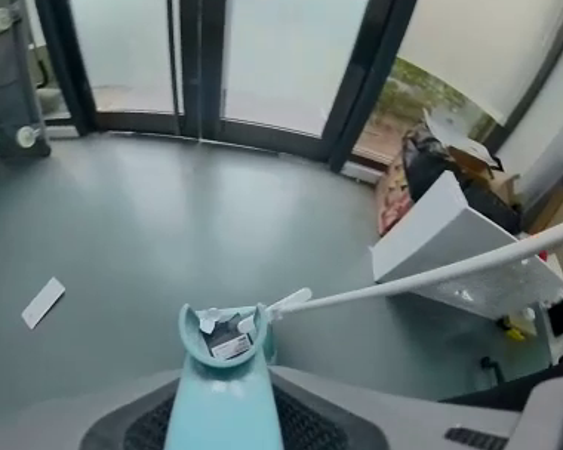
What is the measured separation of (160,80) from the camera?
3.540ft

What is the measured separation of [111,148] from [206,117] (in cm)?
62.4

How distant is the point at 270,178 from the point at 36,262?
1.24 meters

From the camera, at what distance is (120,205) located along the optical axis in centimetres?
88.8

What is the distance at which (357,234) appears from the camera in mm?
1174

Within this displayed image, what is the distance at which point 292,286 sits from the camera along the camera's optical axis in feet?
2.88

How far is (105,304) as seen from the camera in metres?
0.61

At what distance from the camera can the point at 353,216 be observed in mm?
1250

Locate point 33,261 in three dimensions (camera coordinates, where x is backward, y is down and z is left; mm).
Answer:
(-584, 115, 1041)

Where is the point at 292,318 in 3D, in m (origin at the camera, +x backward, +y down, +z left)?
(-0.791, 0.346, -0.050)

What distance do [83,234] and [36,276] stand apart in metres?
0.28

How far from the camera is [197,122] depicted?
4.111ft

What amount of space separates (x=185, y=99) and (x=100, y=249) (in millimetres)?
949

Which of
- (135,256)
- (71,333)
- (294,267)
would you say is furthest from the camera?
(294,267)

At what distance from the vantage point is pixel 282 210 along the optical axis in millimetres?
1125

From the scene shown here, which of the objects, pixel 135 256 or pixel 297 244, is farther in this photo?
pixel 297 244

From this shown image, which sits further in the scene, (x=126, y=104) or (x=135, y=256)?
(x=126, y=104)
